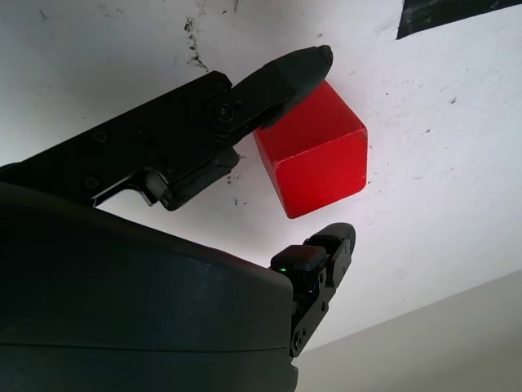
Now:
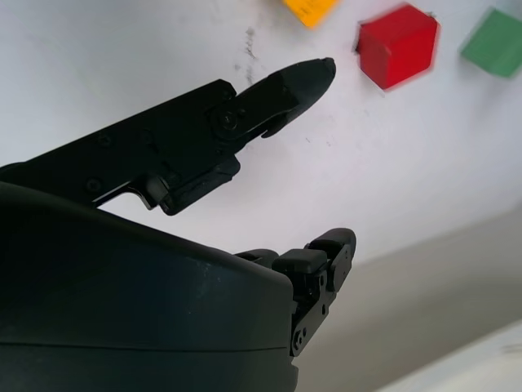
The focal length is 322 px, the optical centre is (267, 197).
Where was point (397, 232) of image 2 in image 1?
[478, 264]
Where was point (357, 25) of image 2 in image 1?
out of view
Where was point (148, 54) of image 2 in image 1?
[10, 99]
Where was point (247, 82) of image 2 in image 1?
hidden
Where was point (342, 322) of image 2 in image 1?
[411, 361]
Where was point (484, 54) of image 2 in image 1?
out of view
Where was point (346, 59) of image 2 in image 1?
[384, 51]
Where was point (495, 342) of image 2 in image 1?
out of view
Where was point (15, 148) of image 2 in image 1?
out of view
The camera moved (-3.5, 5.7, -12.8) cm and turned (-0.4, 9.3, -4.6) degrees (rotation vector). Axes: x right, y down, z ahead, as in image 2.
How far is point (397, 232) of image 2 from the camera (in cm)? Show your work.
In image 1: (478, 264)
Lens distortion: small
Without the rotation = (478, 264) rotated by (0.4, -9.3, 4.6) degrees = (404, 269)
Disparity in y = 269 − 232 = 37 px
Pixels from centre = 269 − 197 = 72 px
Depth = (focal length × move down − pixels from centre × move ahead) ÷ disparity = (322 × 5.7 − 72 × (-12.8)) ÷ 37 = (1835.4 − (-921.6)) ÷ 37 = 2757 ÷ 37 = 74.5 cm
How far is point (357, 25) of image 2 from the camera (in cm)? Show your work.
In image 1: out of view, so can't triangulate
Depth by eye ≈ 28.8 cm
